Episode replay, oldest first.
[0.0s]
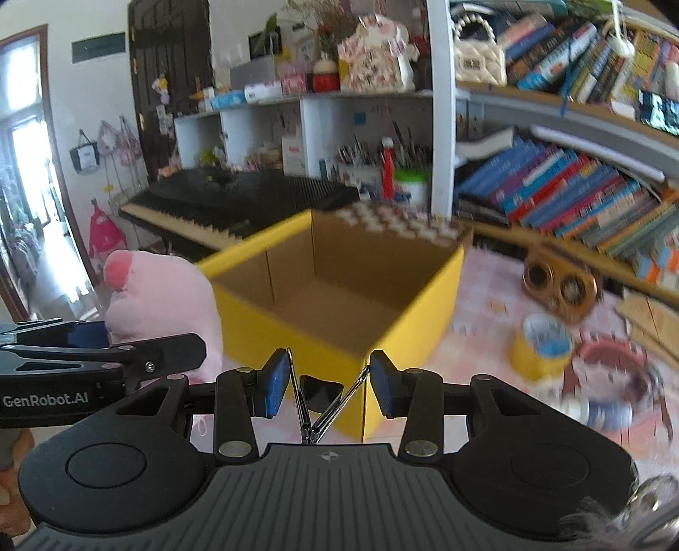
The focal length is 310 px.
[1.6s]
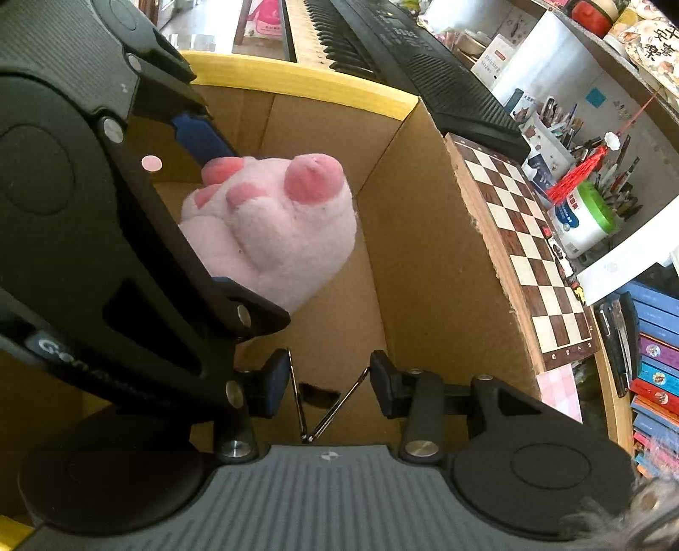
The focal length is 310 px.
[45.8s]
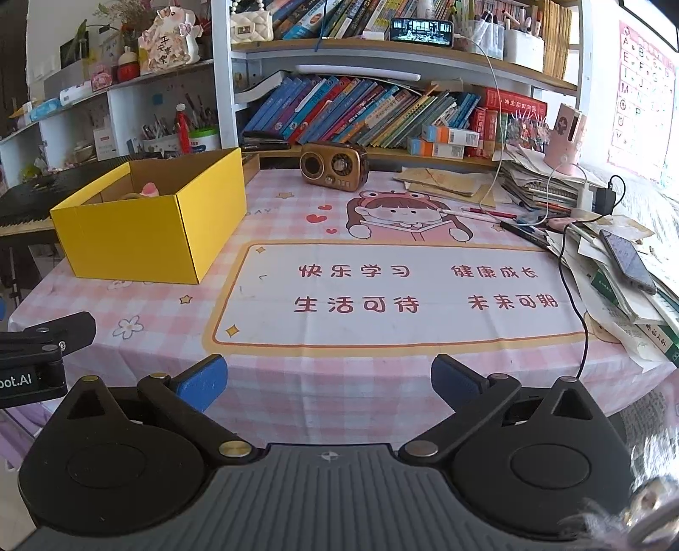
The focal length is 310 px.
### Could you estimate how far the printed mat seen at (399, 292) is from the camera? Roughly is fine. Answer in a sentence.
Seen from the camera, the printed mat seen at (399, 292) lies at a depth of 0.36 metres.

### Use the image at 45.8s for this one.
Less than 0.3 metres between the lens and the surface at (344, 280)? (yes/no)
No

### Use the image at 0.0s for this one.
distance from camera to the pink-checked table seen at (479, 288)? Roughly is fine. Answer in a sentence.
From where the picture was taken, the pink-checked table seen at (479, 288) is about 0.48 metres away.

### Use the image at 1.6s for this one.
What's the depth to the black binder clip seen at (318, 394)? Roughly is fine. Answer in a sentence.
The black binder clip seen at (318, 394) appears at a camera distance of 0.19 metres.

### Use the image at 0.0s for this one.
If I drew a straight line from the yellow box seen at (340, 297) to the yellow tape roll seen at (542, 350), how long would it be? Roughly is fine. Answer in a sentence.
Taking depth into account, the yellow box seen at (340, 297) and the yellow tape roll seen at (542, 350) are 0.30 metres apart.

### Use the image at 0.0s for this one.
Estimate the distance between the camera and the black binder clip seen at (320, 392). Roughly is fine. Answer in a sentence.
The black binder clip seen at (320, 392) sits 0.14 metres from the camera.

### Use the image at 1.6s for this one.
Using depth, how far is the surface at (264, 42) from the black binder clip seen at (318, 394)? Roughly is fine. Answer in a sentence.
The black binder clip seen at (318, 394) lies at a distance from the surface at (264, 42) of about 2.51 metres.

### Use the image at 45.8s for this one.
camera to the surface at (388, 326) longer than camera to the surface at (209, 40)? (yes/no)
No

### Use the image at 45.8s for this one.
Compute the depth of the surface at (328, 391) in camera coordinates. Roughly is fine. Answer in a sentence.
The depth of the surface at (328, 391) is 0.27 metres.

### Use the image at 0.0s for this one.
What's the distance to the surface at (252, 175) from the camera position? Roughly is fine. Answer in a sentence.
The surface at (252, 175) appears at a camera distance of 0.93 metres.

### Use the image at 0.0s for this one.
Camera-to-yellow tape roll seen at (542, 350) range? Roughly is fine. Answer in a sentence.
From the lens, the yellow tape roll seen at (542, 350) is about 0.31 metres away.

